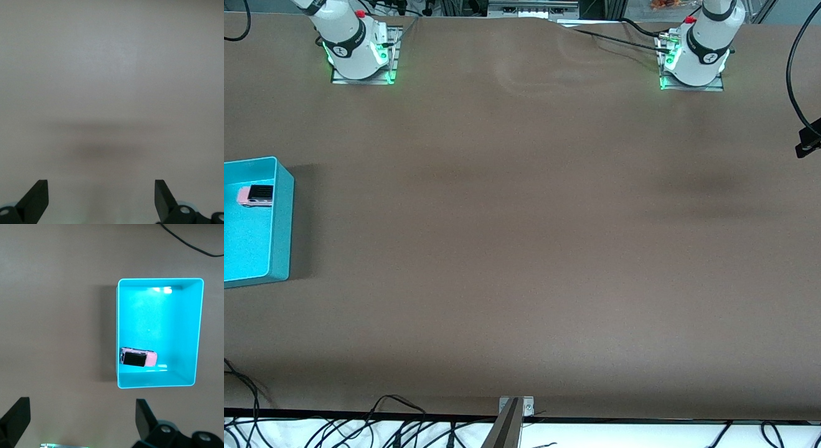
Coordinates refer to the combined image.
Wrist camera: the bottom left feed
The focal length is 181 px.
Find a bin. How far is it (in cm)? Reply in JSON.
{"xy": [198, 331], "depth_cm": 49.2}
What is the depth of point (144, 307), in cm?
59.5
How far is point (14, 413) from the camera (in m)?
0.123
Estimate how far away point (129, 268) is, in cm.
57.6
